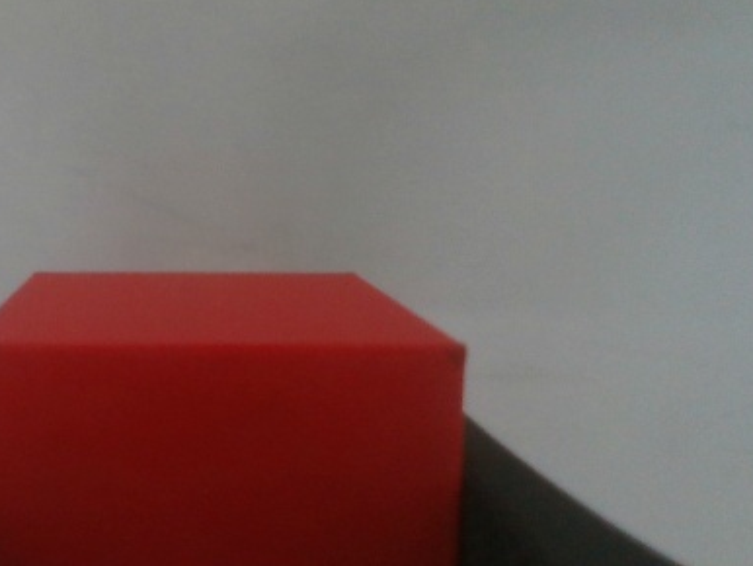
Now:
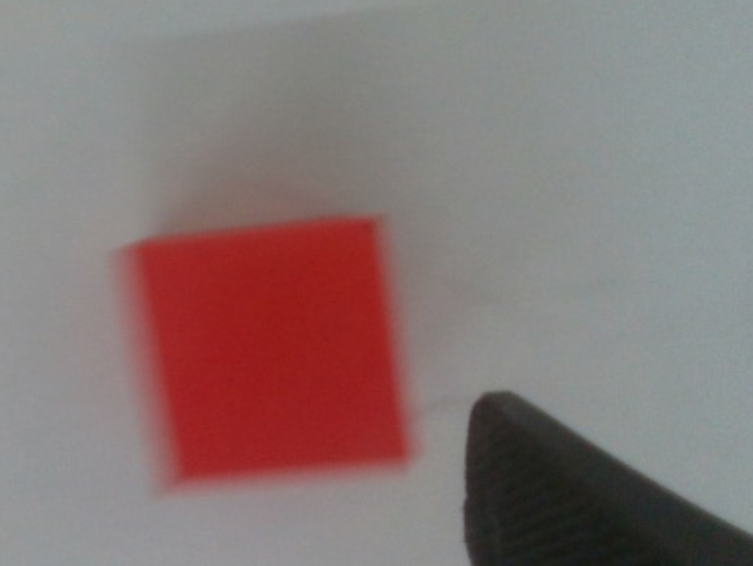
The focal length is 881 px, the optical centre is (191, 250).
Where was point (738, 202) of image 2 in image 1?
[658, 300]
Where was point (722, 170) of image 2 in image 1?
[646, 263]
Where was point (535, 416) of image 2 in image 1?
on the gripper
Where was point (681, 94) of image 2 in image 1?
[616, 170]
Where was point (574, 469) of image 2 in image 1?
on the gripper
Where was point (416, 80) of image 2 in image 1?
[324, 108]
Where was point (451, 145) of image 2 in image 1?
[354, 190]
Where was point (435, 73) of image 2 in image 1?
[348, 102]
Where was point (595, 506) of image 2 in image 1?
on the gripper
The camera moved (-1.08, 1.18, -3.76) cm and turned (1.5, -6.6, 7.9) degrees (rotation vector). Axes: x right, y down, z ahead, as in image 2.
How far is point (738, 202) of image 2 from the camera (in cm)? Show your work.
Same point in image 1: (658, 300)
Lens distortion: small
Without the rotation = (658, 300) rotated by (-1.5, 6.6, -7.9) degrees = (802, 251)
Parallax in x = 802 - 738 = 64 px
Pixels from centre = 802 - 191 = 611 px
Depth = (focal length * move right - pixels from centre * move ahead) / parallax = (881 * (-1.08) - 611 * (-3.76)) / 64 = (-951.48 - (-2297.36)) / 64 = 1345.88 / 64 = 21.0 cm
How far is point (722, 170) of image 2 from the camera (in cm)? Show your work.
Same point in image 1: (646, 263)
Lens distortion: small
Without the rotation = (646, 263) rotated by (-1.5, 6.6, -7.9) degrees = (782, 213)
Parallax in x = 782 - 722 = 60 px
Pixels from centre = 782 - 191 = 591 px
Depth = (focal length * move right - pixels from centre * move ahead) / parallax = (881 * (-1.08) - 591 * (-3.76)) / 60 = (-951.48 - (-2222.16)) / 60 = 1270.68 / 60 = 21.2 cm
